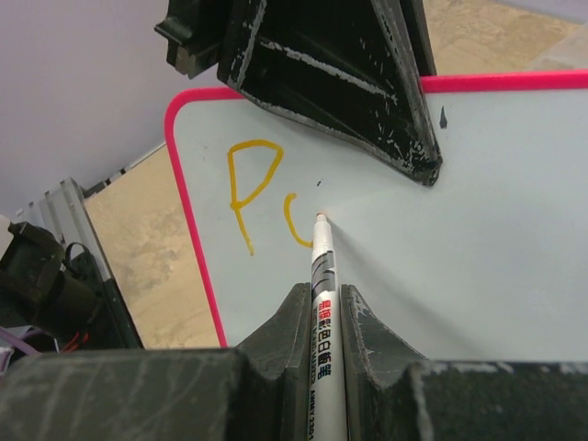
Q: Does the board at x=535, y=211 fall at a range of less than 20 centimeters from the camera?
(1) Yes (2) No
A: 1
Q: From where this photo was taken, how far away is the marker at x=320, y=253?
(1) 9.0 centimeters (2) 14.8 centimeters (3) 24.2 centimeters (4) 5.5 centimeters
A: 2
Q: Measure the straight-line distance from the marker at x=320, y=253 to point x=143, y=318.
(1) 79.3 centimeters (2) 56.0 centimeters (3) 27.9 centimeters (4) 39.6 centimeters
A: 4
